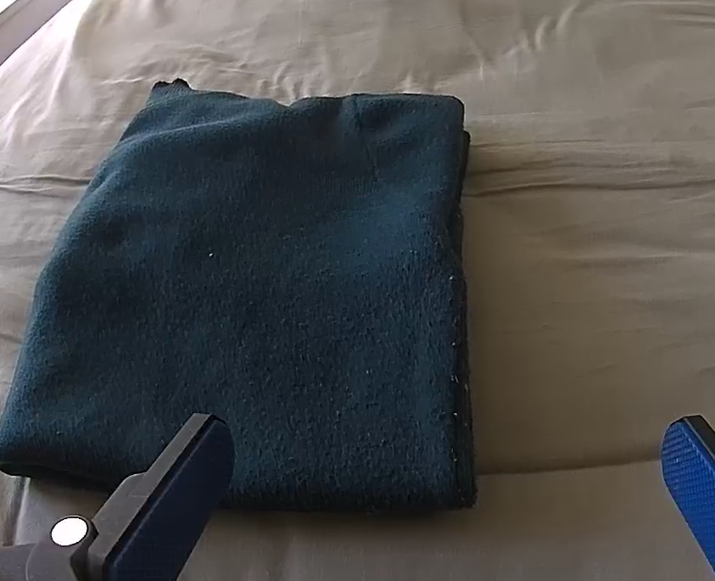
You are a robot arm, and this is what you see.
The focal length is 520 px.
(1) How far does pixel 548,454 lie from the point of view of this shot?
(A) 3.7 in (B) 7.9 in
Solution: (B) 7.9 in
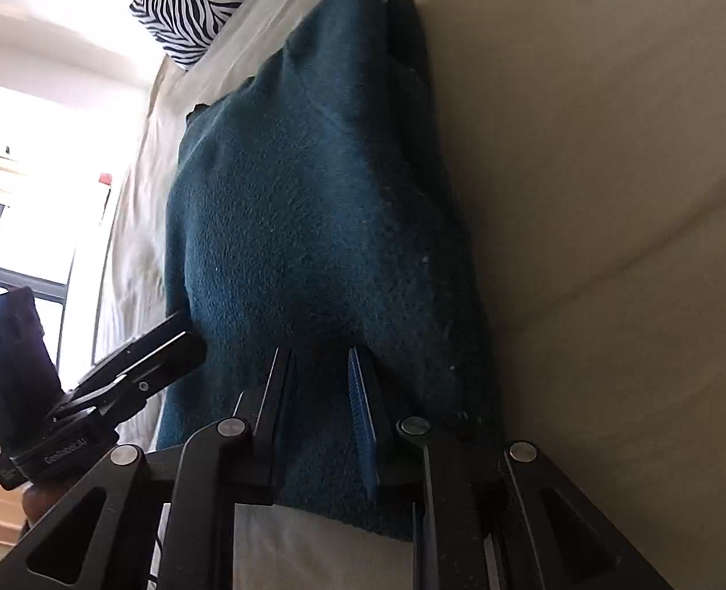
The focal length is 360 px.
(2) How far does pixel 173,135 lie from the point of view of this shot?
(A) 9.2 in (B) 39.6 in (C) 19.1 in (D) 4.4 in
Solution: (C) 19.1 in
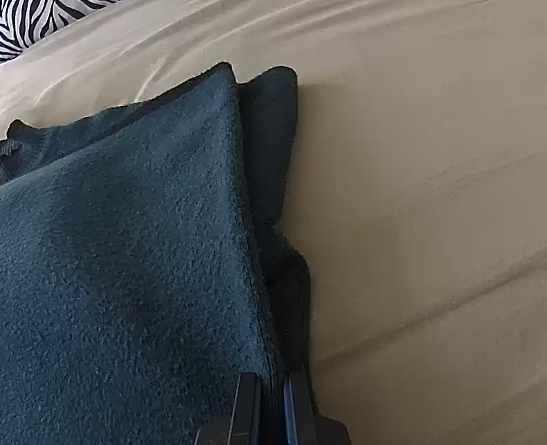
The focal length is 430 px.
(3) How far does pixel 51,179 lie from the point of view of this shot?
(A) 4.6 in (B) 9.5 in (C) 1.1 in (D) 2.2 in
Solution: (B) 9.5 in
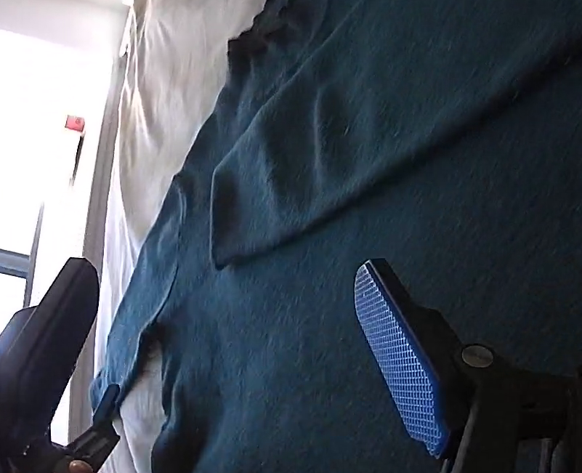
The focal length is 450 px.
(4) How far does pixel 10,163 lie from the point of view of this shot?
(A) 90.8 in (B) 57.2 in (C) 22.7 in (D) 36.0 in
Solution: (A) 90.8 in
